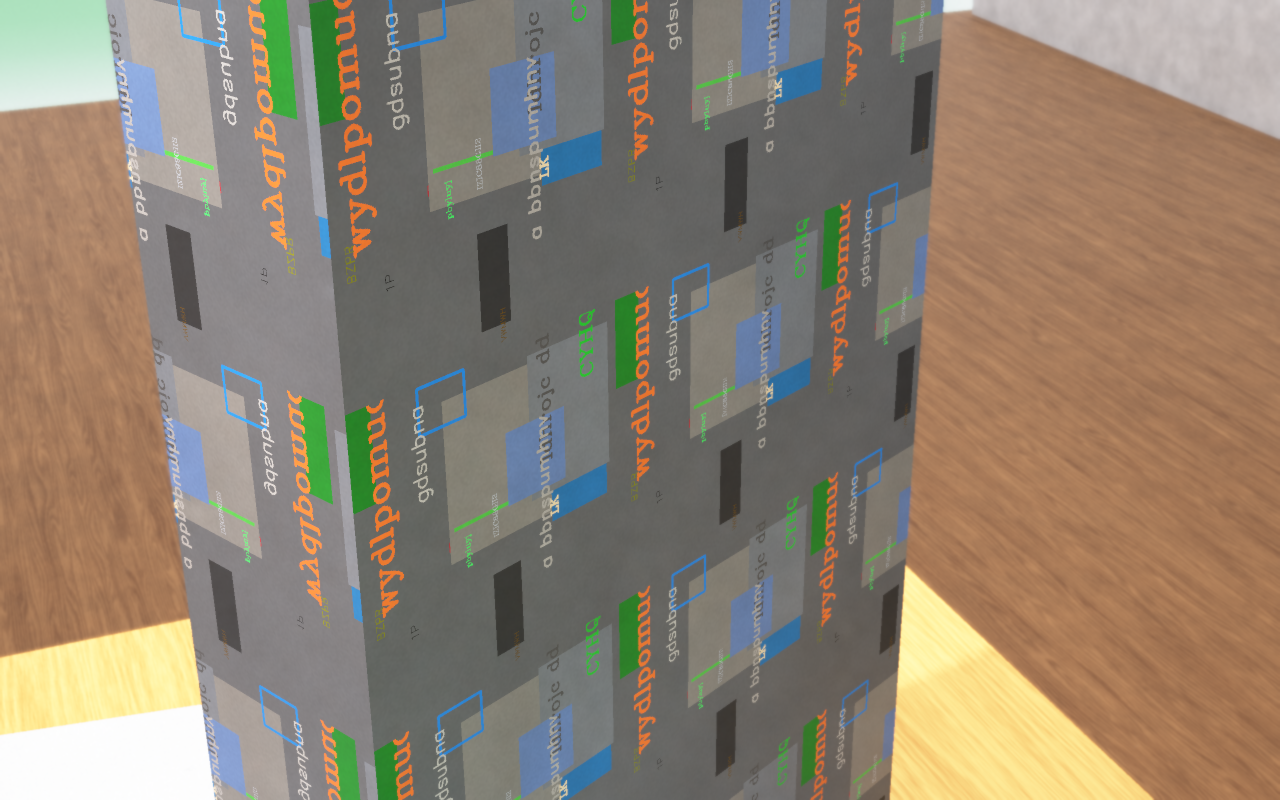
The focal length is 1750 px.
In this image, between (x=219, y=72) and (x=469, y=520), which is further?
(x=469, y=520)

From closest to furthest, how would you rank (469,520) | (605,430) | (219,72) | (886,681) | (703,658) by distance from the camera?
(219,72) < (469,520) < (605,430) < (703,658) < (886,681)

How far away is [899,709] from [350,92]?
1.160 ft

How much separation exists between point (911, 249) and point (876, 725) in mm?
141

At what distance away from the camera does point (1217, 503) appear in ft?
8.575

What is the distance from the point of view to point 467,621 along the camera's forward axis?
34.2 centimetres

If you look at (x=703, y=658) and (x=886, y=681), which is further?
(x=886, y=681)

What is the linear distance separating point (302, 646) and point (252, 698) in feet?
0.092

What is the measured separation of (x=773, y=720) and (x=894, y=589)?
2.17 inches

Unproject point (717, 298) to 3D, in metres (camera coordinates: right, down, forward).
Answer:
(0.017, -0.022, 0.375)

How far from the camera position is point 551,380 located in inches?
13.42

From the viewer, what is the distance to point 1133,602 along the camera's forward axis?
2365mm

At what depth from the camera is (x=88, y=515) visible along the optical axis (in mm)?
2602

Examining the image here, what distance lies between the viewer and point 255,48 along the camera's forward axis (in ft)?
0.933

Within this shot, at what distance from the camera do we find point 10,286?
3443 mm

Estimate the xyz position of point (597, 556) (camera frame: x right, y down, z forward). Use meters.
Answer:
(-0.009, 0.033, 0.368)

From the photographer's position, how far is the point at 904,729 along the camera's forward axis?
56.4cm

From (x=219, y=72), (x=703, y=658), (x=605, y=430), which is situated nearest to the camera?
(x=219, y=72)

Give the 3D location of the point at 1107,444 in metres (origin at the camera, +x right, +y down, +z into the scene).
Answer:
(0.746, 0.071, 2.792)

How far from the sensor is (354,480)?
12.12 inches

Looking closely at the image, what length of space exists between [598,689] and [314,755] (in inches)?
2.59

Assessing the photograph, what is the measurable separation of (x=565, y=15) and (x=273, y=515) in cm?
10.7

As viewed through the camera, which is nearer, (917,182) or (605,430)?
(605,430)
